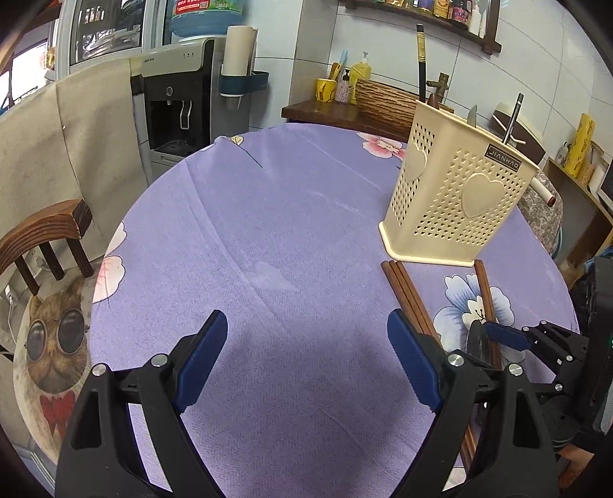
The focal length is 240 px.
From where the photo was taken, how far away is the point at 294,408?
0.413ft

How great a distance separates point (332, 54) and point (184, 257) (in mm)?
1156

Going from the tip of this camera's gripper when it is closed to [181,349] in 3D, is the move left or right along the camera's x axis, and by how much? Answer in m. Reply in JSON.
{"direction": "left", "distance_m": 0.049}

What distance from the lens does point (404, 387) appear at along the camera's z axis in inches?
5.56

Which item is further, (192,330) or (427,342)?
(192,330)

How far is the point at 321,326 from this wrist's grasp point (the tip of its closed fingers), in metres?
0.051

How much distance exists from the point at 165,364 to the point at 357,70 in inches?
45.25

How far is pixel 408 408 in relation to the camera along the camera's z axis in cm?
12.9

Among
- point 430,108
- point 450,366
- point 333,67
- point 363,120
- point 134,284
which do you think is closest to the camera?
point 450,366

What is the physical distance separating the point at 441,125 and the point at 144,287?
10.91 inches

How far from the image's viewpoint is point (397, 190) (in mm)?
231

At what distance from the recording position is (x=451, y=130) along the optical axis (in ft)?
0.440

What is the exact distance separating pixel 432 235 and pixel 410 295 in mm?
66

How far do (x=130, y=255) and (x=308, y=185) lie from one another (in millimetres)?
238

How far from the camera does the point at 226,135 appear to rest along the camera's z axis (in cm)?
73.2

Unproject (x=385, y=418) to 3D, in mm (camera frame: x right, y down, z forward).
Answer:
(54, 117, 124)

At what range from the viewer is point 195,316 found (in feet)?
0.532

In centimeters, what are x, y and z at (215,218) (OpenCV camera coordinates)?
(-9.9, -3.1, 24.2)

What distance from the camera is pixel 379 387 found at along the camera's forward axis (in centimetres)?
14.1

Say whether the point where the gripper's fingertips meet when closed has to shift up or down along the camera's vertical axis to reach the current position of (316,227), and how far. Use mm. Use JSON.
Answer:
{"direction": "up", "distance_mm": 57}

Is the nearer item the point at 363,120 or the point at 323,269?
the point at 323,269

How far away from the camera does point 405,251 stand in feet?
0.761

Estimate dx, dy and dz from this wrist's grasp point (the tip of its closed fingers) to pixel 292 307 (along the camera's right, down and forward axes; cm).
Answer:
(-1.1, 1.2, 5.1)

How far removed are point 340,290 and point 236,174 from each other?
22.1 centimetres

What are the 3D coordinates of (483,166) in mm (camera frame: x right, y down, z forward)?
(152, -70, 152)

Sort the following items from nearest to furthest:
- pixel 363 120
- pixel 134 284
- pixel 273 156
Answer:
pixel 134 284
pixel 273 156
pixel 363 120

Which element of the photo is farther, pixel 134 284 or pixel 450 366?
pixel 134 284
